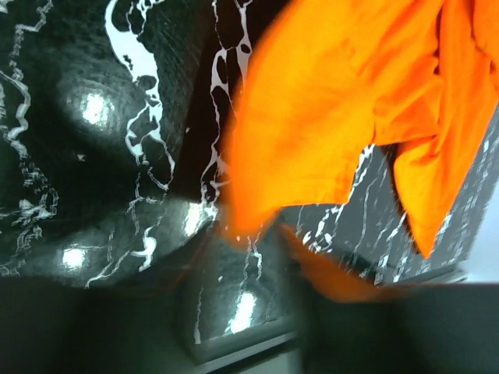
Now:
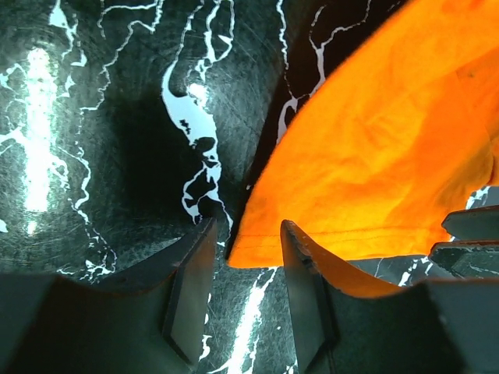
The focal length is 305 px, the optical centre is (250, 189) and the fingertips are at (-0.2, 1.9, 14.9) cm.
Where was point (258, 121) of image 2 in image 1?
[194, 66]
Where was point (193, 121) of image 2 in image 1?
[136, 57]
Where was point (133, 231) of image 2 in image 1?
[75, 169]
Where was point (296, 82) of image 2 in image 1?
[225, 34]
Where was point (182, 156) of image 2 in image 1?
[126, 92]
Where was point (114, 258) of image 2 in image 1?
[54, 198]
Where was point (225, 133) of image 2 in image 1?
[165, 74]
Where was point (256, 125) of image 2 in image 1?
[192, 70]
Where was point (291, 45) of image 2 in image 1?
[220, 1]
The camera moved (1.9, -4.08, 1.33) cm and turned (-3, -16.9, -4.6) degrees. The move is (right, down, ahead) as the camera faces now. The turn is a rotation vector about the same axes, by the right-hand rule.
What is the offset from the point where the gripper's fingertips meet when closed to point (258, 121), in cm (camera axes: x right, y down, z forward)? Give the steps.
In image 1: (194, 66)
Lens distortion: small
Corrected for the turn = (194, 66) rotated by (3, 16.9, 4.6) degrees = (295, 47)
Disparity in y = 47 - 121 = -74 px
Pixels from centre = 47 - 189 = -142 px
Depth = (focal length × move down - pixels from centre × move ahead) / disparity = (305 × (-4.08) - (-142) × 1.33) / (-74) = (-1244.4 - (-188.86)) / (-74) = -1055.54 / (-74) = 14.3 cm
Right of the camera = (x - centre x) × depth / focal length = (258 - 250) × 14.3 / 305 = 0.4 cm
Down from the camera = (y - centre y) × depth / focal length = (121 - 189) × 14.3 / 305 = -3.2 cm
Offset = (right, down, depth) - fingertips = (0.4, -3.2, 14.3) - (-0.2, 1.9, 14.9) = (0.6, -5.1, -0.6) cm
Would closing now pinch that exact spot? no
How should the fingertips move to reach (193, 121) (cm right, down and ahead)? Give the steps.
In image 1: (136, 57)
Lens distortion: small
Corrected for the turn = (136, 57) rotated by (3, 16.9, 4.6) degrees = (240, 41)
Disparity in y = 41 - 121 = -80 px
Pixels from centre = 41 - 189 = -148 px
Depth = (focal length × move down - pixels from centre × move ahead) / disparity = (305 × (-4.08) - (-148) × 1.33) / (-80) = (-1244.4 - (-196.84)) / (-80) = -1047.56 / (-80) = 13.1 cm
Right of the camera = (x - centre x) × depth / focal length = (193 - 250) × 13.1 / 305 = -2.4 cm
Down from the camera = (y - centre y) × depth / focal length = (121 - 189) × 13.1 / 305 = -2.9 cm
Offset = (right, down, depth) - fingertips = (-2.4, -2.9, 13.1) - (-0.2, 1.9, 14.9) = (-2.2, -4.8, -1.8) cm
Would closing now pinch that exact spot? no
